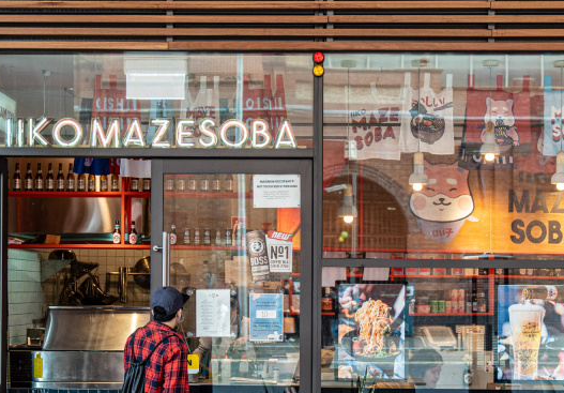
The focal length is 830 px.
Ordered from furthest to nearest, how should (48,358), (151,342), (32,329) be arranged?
(32,329), (48,358), (151,342)

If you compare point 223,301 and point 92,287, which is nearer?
point 223,301

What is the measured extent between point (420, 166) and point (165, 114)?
6.01ft

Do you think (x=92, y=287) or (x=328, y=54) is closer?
(x=328, y=54)

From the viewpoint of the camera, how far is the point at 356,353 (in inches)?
227

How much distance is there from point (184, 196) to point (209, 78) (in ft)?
2.78

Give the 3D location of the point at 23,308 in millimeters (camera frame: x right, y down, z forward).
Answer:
(-2776, 1211, 9042)

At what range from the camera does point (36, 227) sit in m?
9.24

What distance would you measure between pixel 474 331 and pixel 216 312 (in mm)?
1823

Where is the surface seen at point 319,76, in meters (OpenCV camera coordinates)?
(0.26, -0.84, 5.87)

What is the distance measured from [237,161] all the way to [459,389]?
2.24 metres

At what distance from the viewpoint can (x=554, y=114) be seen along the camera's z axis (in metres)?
5.78

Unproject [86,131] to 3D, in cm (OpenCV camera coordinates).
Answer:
(-137, -45, 596)

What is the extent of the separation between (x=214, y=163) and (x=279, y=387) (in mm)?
1645

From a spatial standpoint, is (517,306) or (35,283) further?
(35,283)

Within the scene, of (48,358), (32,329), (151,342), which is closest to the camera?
(151,342)

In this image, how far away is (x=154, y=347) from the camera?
509cm

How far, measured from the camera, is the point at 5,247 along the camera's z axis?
6.22 metres

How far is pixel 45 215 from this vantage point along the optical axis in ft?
30.2

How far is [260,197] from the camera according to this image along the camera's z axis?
5.88 metres

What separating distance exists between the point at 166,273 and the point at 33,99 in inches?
60.9

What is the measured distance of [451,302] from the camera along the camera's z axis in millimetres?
5726

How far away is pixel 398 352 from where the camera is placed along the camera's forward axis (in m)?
5.76
